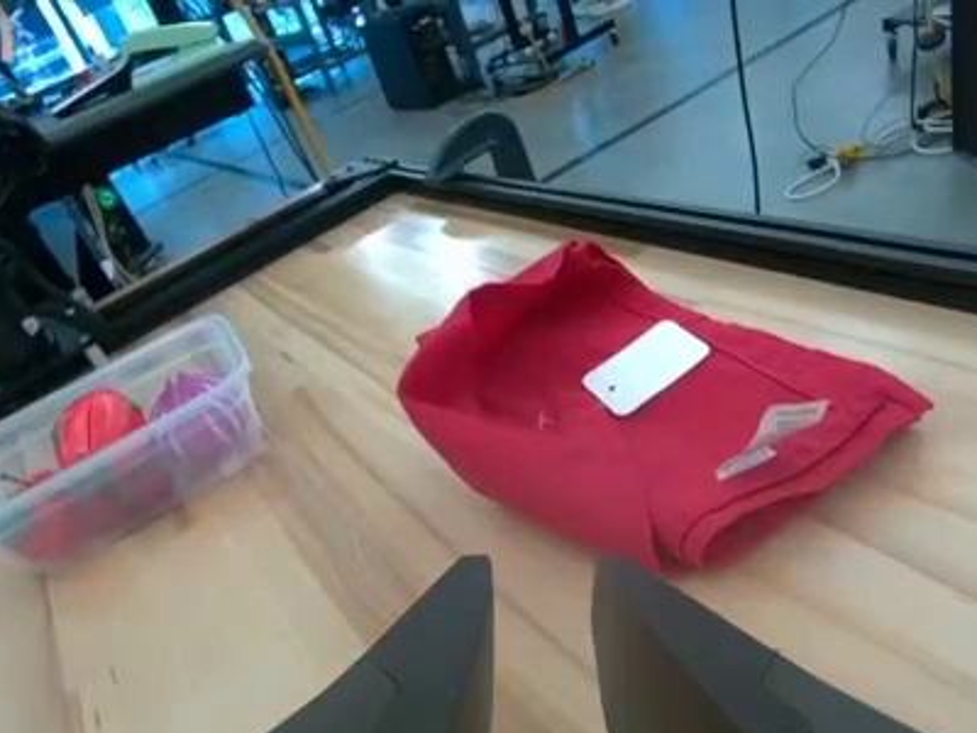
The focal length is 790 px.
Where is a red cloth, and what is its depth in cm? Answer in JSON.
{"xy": [606, 475], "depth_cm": 29.0}
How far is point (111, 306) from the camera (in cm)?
72.3
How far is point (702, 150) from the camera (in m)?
2.97
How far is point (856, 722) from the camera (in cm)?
6.2
